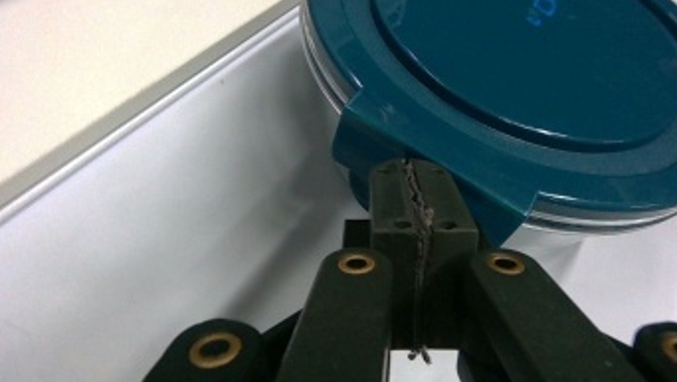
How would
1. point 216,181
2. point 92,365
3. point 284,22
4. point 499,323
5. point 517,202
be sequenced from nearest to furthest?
point 499,323
point 517,202
point 92,365
point 216,181
point 284,22

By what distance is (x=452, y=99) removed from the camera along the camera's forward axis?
103mm

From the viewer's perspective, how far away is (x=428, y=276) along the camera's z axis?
7.6cm

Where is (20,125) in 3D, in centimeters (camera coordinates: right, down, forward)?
(-10.8, -2.2, 15.2)

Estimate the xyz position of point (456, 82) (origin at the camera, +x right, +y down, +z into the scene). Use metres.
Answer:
(0.029, -0.027, 0.104)

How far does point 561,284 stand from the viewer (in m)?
0.16

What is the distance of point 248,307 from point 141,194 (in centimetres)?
5.8

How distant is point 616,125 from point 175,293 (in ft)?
0.46

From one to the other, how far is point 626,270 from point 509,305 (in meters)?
0.14

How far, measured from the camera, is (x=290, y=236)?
0.16m

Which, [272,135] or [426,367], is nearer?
[426,367]

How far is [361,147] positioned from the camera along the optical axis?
3.98 inches

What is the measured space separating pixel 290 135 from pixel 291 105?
17 millimetres

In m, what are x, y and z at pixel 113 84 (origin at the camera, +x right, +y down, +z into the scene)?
(-0.085, -0.041, 0.168)

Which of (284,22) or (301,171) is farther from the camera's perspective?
(284,22)

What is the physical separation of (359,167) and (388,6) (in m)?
0.05

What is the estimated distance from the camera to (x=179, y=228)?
0.15 meters

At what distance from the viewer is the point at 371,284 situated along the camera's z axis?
0.210 ft

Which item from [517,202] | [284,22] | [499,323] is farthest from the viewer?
[284,22]

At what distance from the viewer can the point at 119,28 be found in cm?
18.3

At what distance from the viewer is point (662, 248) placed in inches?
6.91

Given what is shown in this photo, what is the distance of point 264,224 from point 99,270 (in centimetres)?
5.4
